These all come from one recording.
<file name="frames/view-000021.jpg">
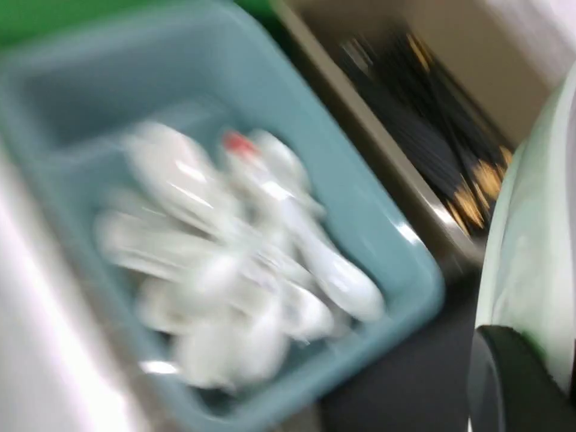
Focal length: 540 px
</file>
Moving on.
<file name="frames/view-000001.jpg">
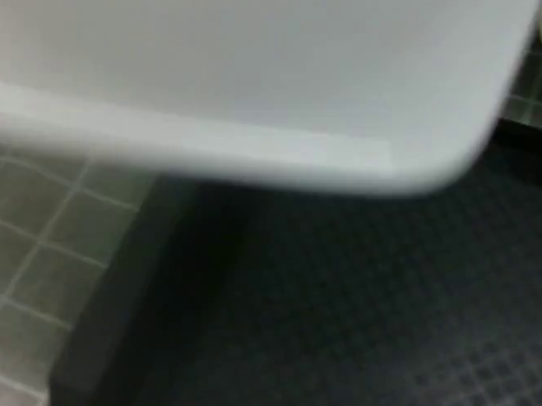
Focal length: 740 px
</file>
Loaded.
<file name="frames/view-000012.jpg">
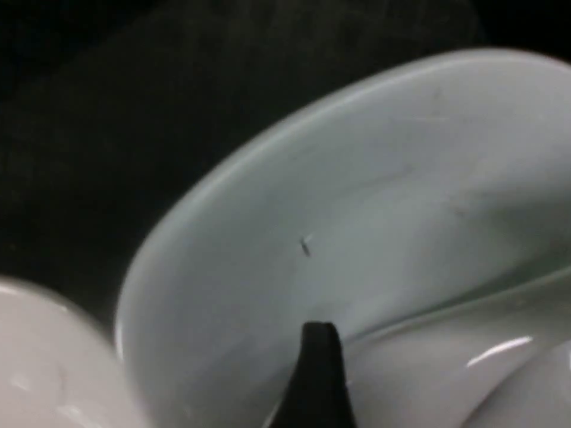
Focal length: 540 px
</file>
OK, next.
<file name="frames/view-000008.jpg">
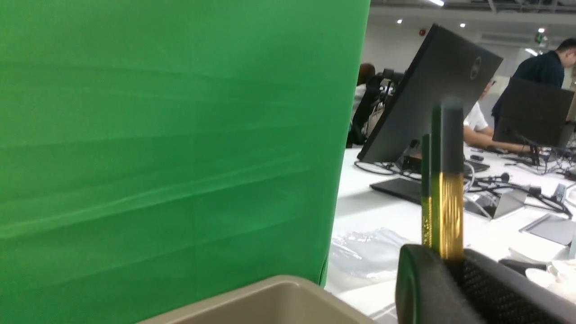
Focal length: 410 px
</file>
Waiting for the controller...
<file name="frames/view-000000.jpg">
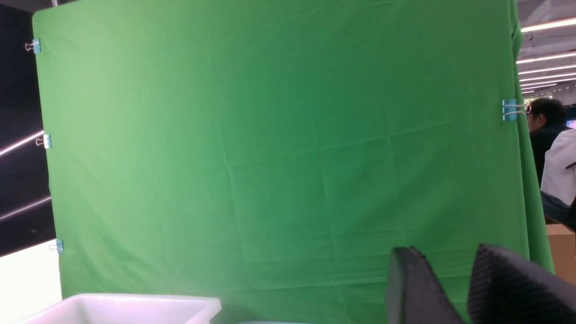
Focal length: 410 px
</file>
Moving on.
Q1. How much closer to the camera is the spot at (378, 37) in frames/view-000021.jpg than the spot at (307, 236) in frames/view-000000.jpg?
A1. 20.3 cm

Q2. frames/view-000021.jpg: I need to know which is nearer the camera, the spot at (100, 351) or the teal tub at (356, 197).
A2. The spot at (100, 351)

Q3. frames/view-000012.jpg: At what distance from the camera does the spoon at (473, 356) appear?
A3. 13.0 cm

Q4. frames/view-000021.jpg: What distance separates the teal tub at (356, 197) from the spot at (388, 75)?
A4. 19.0 cm

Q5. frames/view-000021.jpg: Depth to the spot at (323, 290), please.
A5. 43.4 cm

